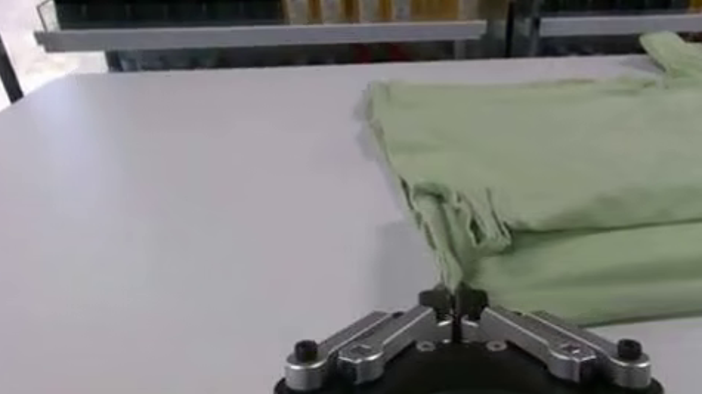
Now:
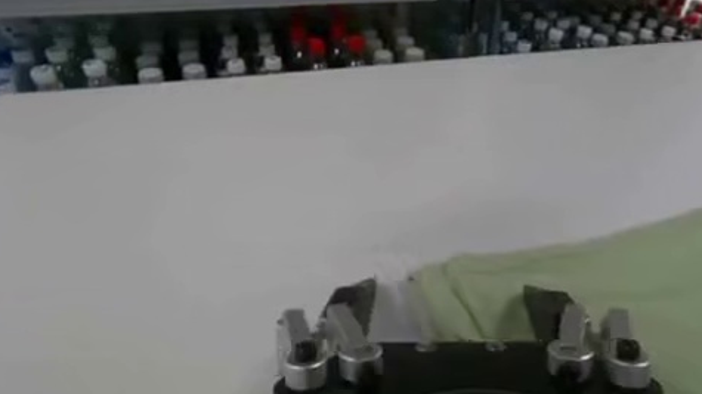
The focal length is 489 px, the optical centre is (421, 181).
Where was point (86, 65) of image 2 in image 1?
hidden
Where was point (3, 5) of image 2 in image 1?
[140, 40]
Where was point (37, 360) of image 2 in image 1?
[114, 188]
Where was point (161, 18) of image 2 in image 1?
[254, 56]
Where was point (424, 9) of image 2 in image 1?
[473, 49]
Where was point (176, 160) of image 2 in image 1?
[223, 107]
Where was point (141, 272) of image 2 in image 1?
[183, 156]
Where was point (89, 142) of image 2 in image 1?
[170, 96]
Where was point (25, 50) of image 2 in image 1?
hidden
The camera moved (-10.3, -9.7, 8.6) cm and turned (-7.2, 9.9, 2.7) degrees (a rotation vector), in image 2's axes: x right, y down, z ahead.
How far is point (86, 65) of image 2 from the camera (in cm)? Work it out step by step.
In image 1: hidden, so can't triangulate
Estimated depth: about 83.1 cm
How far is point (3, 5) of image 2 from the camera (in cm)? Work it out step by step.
In image 1: (140, 40)
Lens distortion: small
Without the rotation = (140, 40) rotated by (7.2, -9.9, -2.7) degrees = (-14, -35)
Disparity in y = -35 - 5 = -40 px
Pixels from centre = -35 - 181 = -216 px
Depth = (focal length * move down - pixels from centre * move ahead) / disparity = (489 * (-9.7) - (-216) * 8.6) / (-40) = (-4743.3 - (-1857.6)) / (-40) = -2885.7 / (-40) = 72.1 cm
